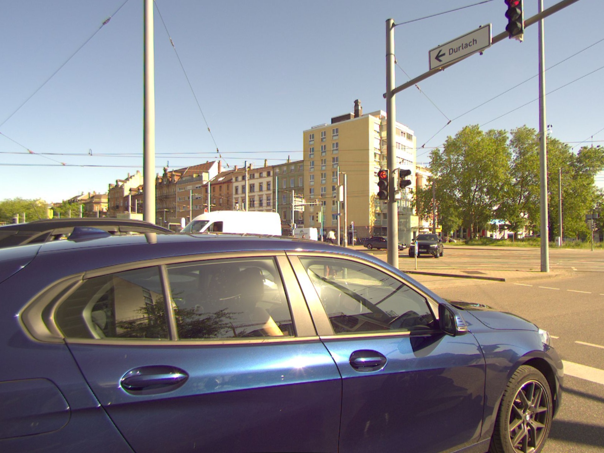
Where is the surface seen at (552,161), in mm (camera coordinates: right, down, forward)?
(40795, -10142, 62060)

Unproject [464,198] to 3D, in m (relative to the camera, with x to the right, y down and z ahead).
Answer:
(32.89, -5.45, 76.32)

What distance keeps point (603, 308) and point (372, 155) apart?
64.1 m

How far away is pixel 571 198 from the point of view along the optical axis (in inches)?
2494

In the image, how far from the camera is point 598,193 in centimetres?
6640

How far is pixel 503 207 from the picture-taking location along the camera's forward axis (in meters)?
64.2

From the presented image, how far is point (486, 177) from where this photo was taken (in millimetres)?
60990

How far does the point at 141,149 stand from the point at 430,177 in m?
60.4

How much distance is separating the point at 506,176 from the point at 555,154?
18884 millimetres

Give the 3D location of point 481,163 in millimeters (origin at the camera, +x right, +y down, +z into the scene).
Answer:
(28018, -9453, 59275)

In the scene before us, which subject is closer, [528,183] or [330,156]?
[528,183]

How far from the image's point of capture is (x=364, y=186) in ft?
226

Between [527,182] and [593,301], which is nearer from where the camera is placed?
[593,301]

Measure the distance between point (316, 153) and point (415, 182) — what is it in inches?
806

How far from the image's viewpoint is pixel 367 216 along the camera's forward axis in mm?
68330

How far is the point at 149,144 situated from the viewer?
8.47m

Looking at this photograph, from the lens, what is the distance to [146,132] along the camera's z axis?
8.46m

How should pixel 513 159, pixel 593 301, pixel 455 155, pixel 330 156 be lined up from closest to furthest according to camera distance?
pixel 593 301, pixel 513 159, pixel 455 155, pixel 330 156

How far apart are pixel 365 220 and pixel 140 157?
203ft

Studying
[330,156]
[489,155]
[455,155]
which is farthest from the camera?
[330,156]

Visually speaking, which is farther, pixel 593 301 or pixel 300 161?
pixel 300 161

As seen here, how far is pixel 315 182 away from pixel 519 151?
37059 mm

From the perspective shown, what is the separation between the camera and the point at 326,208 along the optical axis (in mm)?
74111
